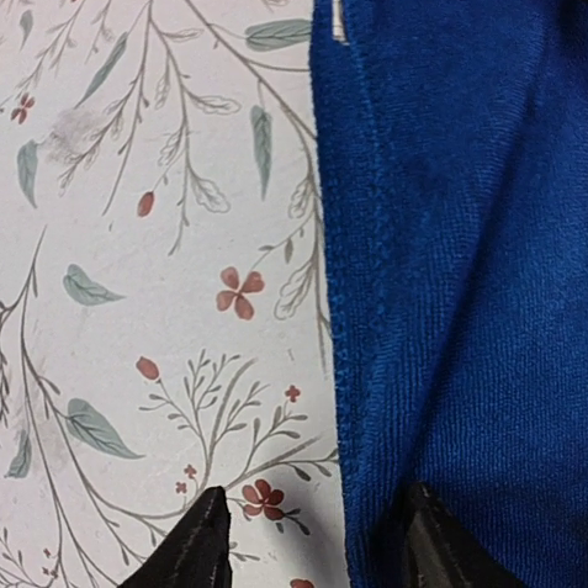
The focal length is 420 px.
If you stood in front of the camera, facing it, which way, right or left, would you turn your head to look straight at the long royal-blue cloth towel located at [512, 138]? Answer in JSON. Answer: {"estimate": "left"}
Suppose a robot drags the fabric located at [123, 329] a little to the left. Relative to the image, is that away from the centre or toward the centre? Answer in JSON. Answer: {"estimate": "away from the centre"}
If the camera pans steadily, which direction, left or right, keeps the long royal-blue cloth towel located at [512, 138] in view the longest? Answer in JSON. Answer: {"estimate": "right"}
